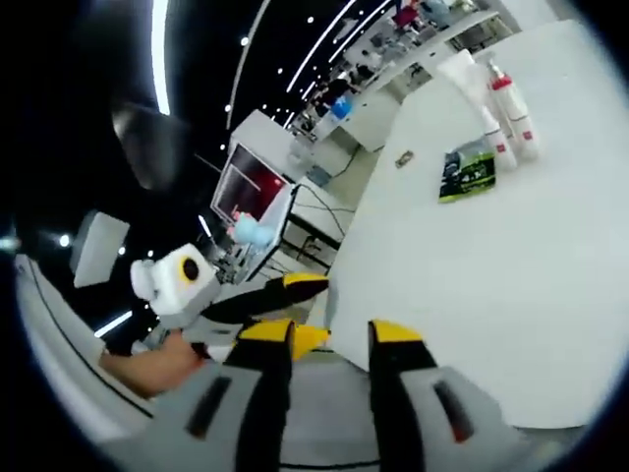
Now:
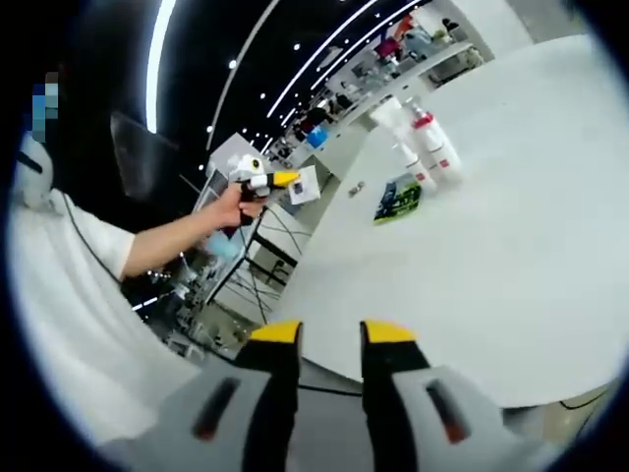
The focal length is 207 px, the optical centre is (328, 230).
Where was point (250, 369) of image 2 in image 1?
on the gripper
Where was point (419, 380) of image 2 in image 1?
on the gripper
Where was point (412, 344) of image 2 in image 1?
on the gripper
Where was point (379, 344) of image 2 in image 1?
on the gripper
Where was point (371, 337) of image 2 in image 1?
on the gripper
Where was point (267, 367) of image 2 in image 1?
on the gripper
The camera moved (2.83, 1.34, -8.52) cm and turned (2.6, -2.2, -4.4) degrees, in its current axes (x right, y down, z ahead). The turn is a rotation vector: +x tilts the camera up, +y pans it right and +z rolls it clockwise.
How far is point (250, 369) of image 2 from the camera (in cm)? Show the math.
Match in image 1: it moves with the camera, so can't triangulate
Depth by eye ≈ 6.2 cm
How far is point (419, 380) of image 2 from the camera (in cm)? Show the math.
Match in image 1: it moves with the camera, so can't triangulate
Depth by eye ≈ 5.3 cm
